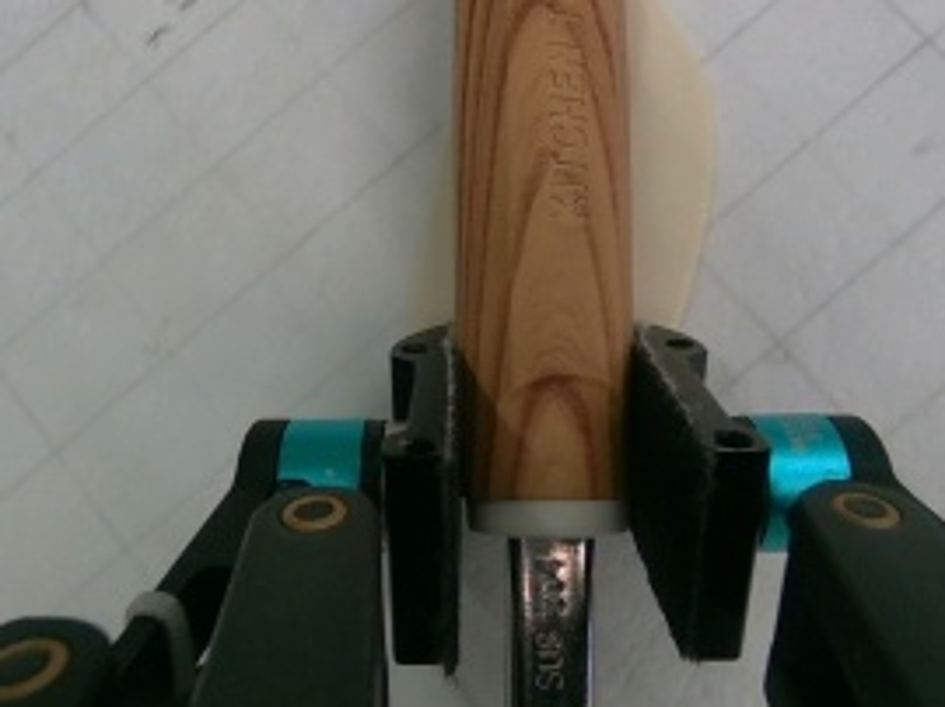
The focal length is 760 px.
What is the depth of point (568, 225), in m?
0.080
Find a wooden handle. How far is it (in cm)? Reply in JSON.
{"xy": [540, 43], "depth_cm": 8.2}
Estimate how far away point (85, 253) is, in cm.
12.3
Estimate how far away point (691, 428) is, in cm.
6.9
